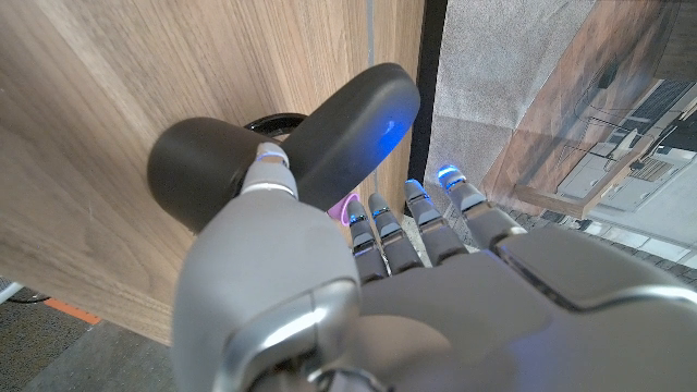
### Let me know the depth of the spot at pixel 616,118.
46.2cm.

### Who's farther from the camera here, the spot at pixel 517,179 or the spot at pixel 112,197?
The spot at pixel 517,179.

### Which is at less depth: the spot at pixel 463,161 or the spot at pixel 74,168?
The spot at pixel 74,168.

